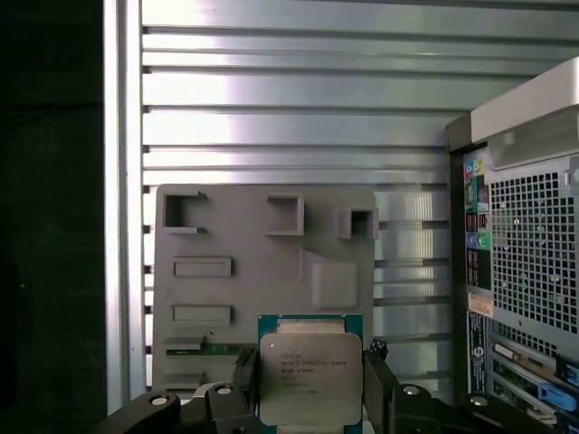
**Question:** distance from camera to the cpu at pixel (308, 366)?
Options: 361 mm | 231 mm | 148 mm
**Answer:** 148 mm

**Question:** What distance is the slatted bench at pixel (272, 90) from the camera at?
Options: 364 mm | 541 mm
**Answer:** 364 mm

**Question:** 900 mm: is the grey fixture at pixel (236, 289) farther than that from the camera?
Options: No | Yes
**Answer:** No

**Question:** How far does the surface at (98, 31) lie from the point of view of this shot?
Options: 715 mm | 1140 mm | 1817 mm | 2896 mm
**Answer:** 1140 mm

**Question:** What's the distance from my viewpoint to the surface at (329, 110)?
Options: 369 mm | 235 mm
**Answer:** 369 mm

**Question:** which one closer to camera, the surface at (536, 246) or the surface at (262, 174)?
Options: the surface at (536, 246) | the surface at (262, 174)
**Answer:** the surface at (536, 246)

